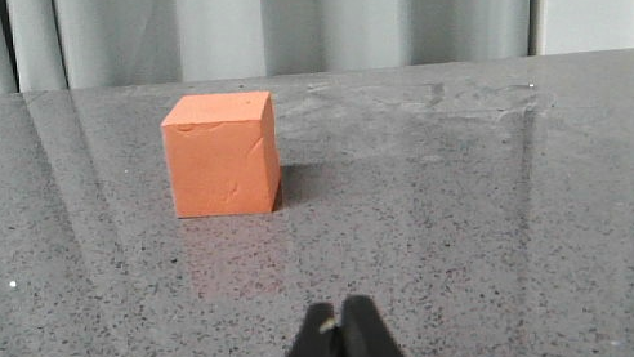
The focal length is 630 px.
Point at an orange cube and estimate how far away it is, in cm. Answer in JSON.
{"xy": [219, 137], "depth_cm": 37.7}
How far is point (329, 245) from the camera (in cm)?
35.1
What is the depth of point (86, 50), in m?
0.720
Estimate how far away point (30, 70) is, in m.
0.723
